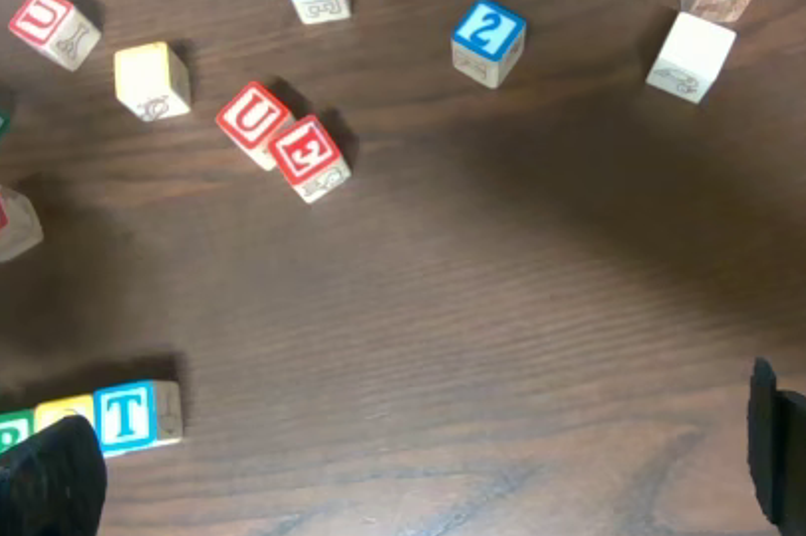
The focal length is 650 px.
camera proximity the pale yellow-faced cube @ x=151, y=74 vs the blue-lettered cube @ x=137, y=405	the blue-lettered cube
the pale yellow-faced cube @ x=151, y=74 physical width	39 millimetres
